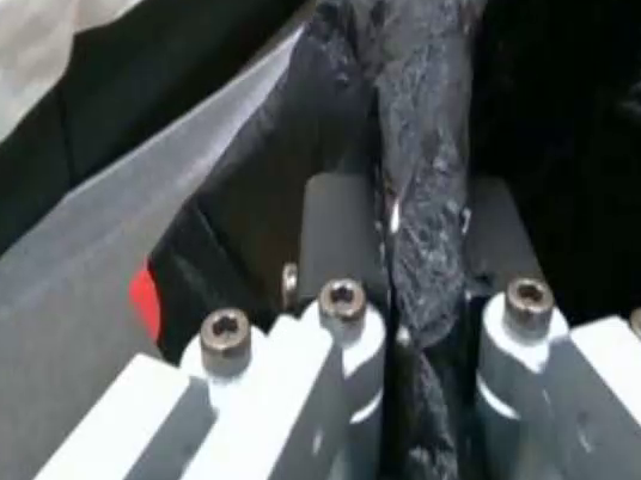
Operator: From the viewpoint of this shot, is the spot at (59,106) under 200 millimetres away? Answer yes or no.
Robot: No.
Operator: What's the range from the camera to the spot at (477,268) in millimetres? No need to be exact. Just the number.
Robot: 101
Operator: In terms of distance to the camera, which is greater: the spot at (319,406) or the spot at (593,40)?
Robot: spot at (593,40)
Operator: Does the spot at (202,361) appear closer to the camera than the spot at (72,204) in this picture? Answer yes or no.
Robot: Yes.
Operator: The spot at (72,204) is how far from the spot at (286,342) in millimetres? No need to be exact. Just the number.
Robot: 393
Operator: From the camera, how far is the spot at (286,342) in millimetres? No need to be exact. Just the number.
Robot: 86
